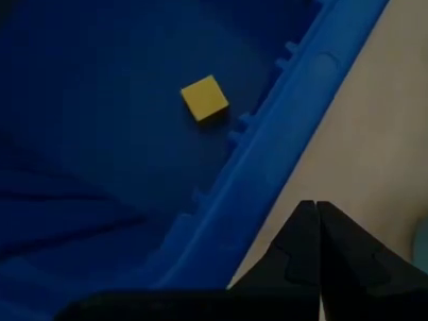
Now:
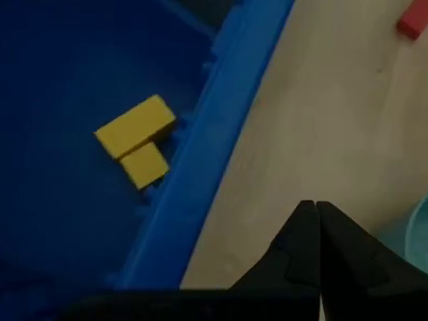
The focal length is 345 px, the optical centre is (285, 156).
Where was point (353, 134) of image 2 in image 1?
[421, 112]
